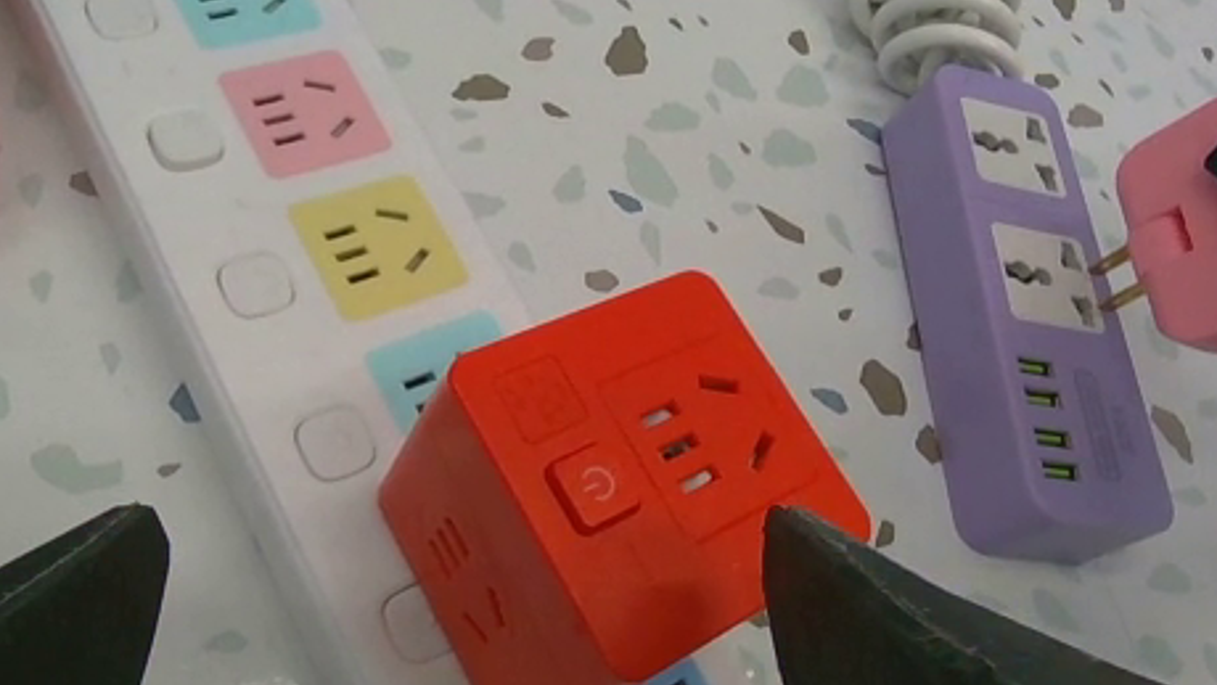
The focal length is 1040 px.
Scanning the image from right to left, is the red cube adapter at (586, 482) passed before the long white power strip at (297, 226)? Yes.
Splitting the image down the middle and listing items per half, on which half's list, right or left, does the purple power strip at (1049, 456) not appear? Left.
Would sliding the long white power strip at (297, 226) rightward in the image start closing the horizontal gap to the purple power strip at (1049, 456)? Yes.
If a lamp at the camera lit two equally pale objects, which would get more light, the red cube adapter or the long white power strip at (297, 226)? The red cube adapter.
